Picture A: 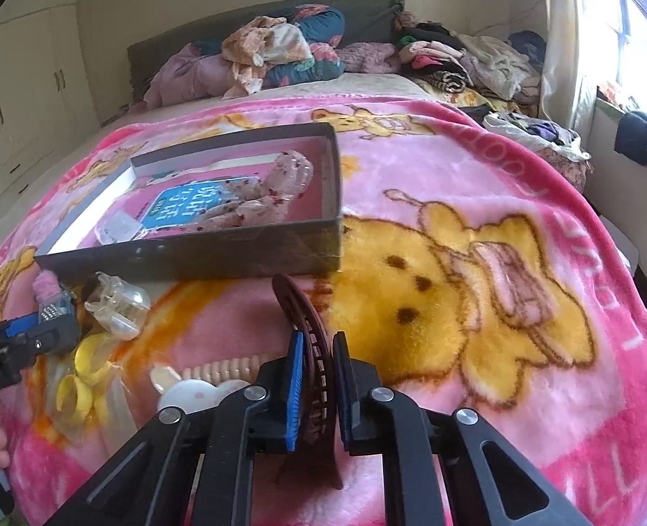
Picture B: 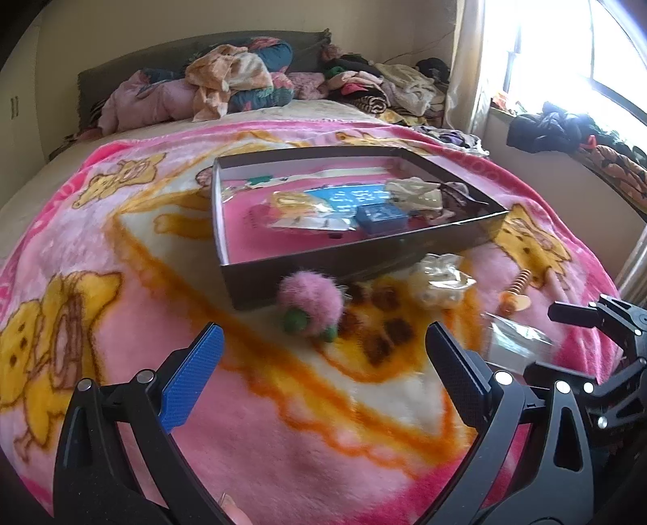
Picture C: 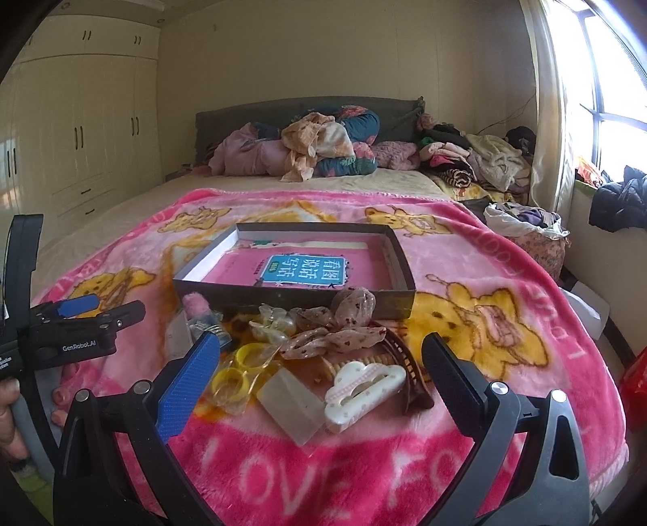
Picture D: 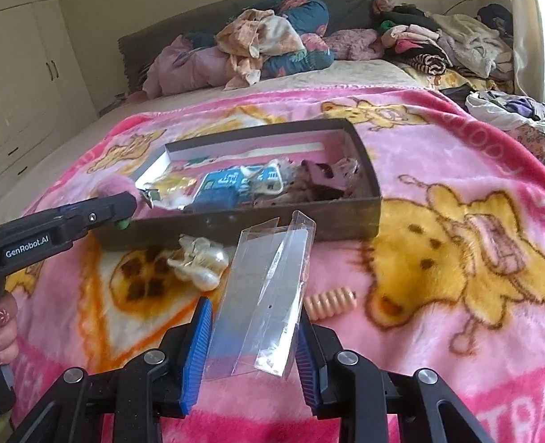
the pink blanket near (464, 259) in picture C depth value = 16.0 in
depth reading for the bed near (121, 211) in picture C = 37.9 in
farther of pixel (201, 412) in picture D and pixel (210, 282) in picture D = Pixel (210, 282) in picture D
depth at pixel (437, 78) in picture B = 59.1 in
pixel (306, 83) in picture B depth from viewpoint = 53.2 in
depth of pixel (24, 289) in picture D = 10.0 in
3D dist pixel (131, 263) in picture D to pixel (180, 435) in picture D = 7.1 in
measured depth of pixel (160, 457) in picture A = 1.8 in
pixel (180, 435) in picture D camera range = 4.9 in
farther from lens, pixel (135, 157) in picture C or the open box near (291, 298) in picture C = Pixel (135, 157) in picture C
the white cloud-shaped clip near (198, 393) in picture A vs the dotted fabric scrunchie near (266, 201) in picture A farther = The dotted fabric scrunchie
